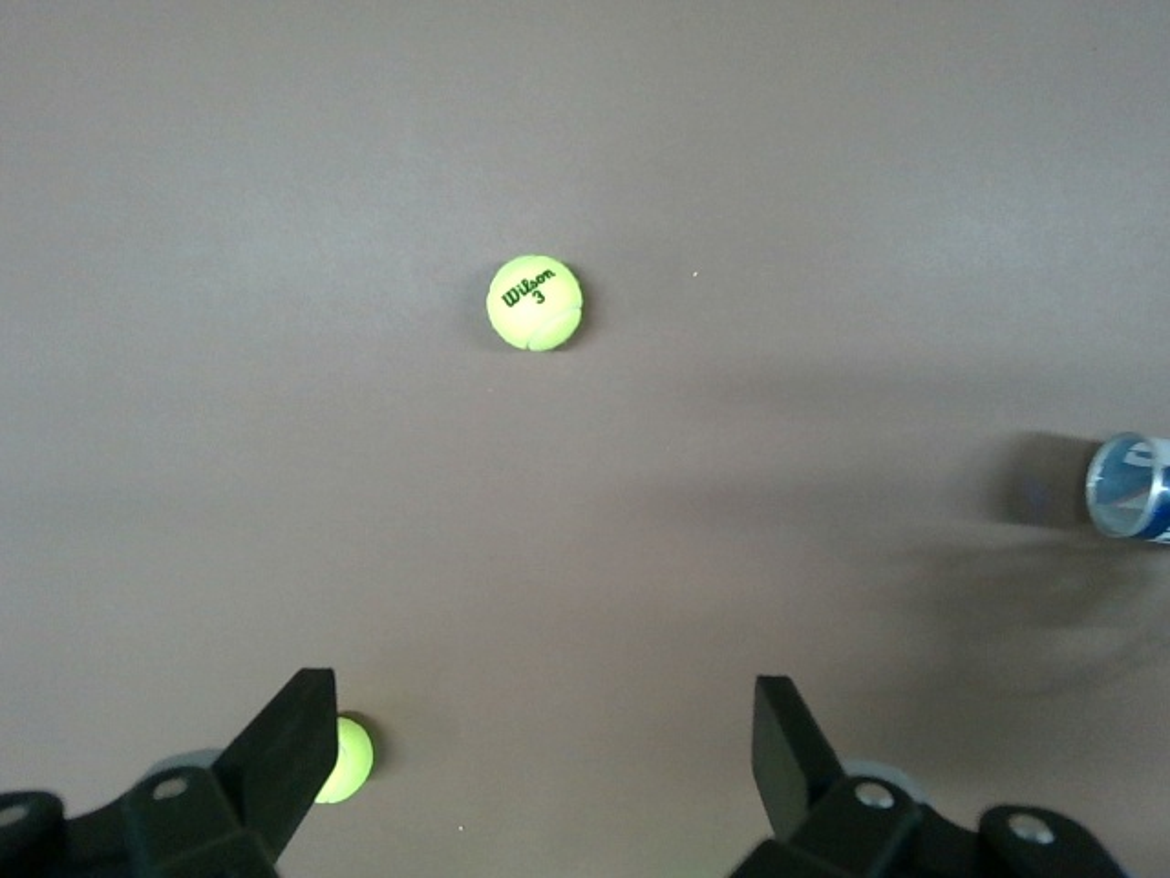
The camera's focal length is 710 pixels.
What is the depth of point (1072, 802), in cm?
61.9
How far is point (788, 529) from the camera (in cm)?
58.0
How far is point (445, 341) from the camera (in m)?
0.560
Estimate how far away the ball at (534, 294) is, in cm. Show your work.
Real size ≈ 6.7 cm
Opposite edges: (534, 255), (534, 350)
Apparent size = 350 - 255 = 95 px
Depth = focal length × real size / apparent size = 710 × 6.7 / 95 = 50.1 cm
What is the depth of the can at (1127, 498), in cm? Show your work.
Real size ≈ 8.1 cm
Opposite edges: (1127, 432), (1127, 536)
Apparent size = 536 - 432 = 104 px
Depth = focal length × real size / apparent size = 710 × 8.1 / 104 = 55.3 cm
